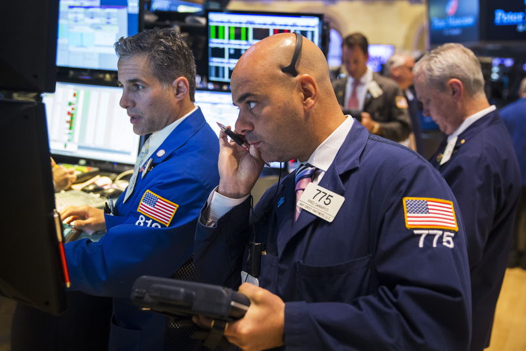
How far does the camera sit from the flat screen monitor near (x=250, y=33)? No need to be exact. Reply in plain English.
Close to 3.0 m.
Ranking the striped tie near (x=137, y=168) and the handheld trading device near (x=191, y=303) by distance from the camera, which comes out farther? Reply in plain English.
Farther: the striped tie
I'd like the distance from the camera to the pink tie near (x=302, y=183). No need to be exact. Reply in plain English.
Depth: 1.9 m.
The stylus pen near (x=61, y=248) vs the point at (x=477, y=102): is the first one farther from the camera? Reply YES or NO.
NO
